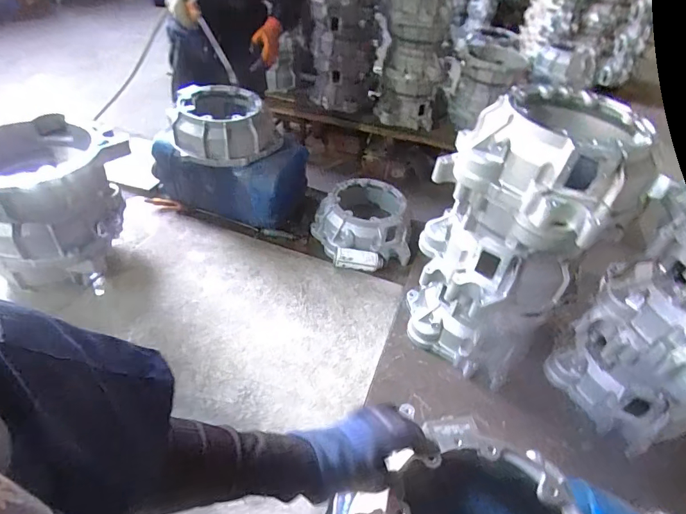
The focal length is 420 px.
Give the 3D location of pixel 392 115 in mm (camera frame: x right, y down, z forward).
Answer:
(261, -746, 2224)

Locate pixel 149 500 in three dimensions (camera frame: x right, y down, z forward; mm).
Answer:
(-161, 203, 351)

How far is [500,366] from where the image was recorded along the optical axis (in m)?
1.031

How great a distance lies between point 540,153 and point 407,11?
1.353 m

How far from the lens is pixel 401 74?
6.660 ft

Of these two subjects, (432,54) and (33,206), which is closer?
(33,206)

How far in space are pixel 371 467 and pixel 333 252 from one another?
0.925 metres

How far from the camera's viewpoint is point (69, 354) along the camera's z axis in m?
0.244

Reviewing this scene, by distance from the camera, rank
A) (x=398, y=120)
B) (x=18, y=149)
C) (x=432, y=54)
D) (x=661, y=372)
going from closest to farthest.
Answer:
(x=661, y=372)
(x=18, y=149)
(x=432, y=54)
(x=398, y=120)

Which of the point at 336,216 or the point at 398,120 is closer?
the point at 336,216

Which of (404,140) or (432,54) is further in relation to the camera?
(404,140)

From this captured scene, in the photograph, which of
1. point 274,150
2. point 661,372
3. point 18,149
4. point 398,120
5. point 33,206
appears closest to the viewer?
point 661,372

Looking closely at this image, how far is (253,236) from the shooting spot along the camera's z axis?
4.501 ft

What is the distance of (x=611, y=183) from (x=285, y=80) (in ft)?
6.035

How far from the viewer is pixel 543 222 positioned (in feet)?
2.232

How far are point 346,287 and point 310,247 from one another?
0.687 feet

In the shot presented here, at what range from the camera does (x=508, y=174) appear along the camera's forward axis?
2.368ft

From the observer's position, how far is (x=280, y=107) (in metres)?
2.249

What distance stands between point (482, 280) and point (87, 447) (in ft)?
2.481

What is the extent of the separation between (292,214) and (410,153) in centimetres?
111.2

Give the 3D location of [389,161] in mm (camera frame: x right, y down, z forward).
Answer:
(265, -549, 2414)

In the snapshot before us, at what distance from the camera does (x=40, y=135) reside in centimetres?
104.9

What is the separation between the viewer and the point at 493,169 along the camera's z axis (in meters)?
0.733
